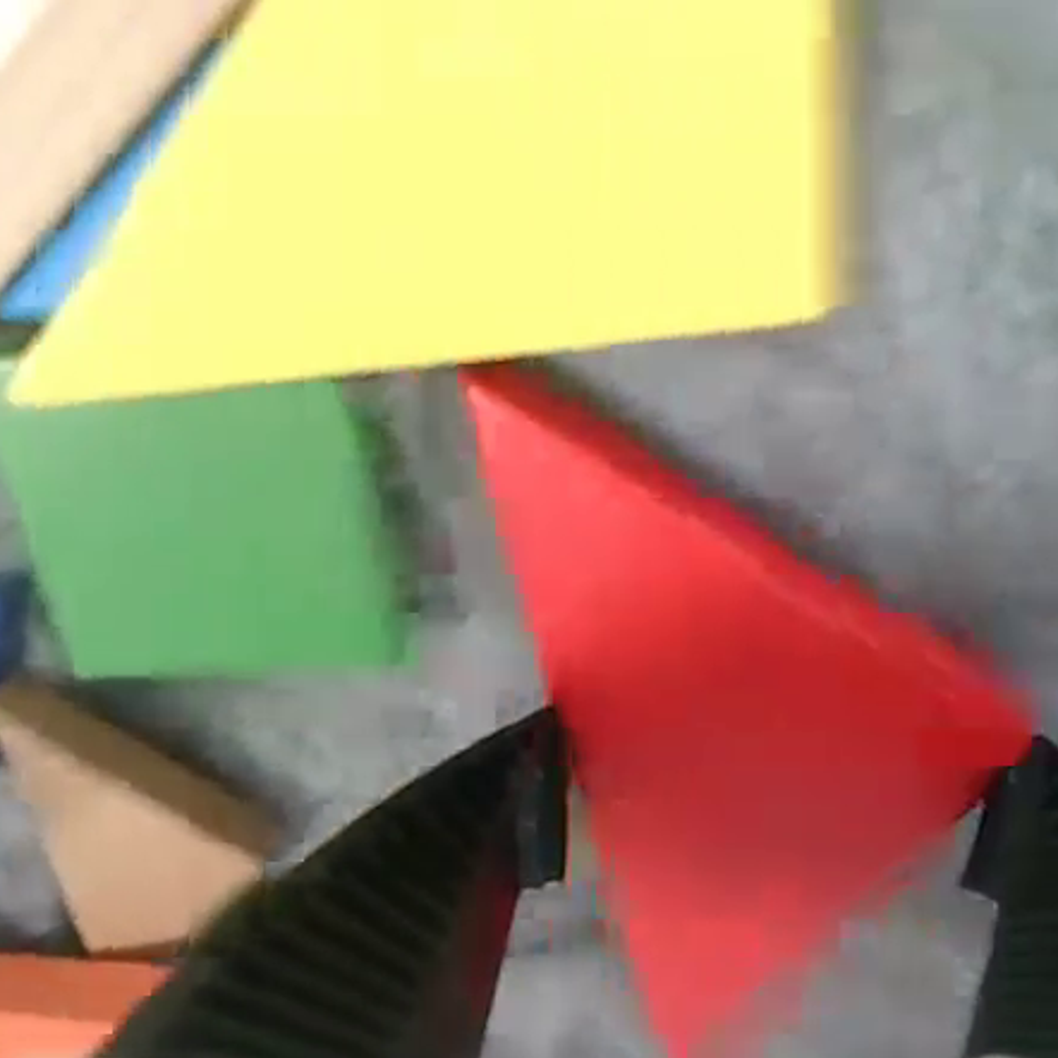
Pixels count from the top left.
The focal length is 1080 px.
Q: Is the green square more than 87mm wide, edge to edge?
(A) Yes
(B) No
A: B
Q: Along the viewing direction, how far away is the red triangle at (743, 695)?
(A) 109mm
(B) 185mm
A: A
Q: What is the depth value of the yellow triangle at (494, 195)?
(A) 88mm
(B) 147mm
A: A
